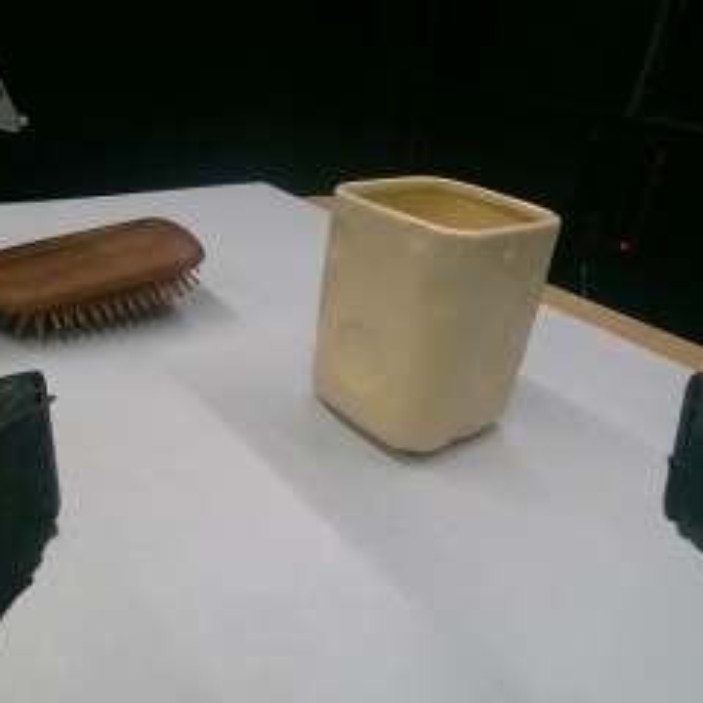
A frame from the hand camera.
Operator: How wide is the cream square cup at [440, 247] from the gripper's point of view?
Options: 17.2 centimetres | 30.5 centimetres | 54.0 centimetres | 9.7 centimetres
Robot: 9.7 centimetres
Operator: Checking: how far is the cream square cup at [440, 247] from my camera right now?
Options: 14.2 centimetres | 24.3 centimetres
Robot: 24.3 centimetres
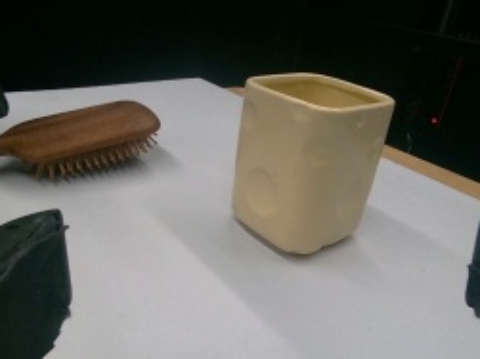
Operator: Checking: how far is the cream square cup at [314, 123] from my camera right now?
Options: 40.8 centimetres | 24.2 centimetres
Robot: 24.2 centimetres
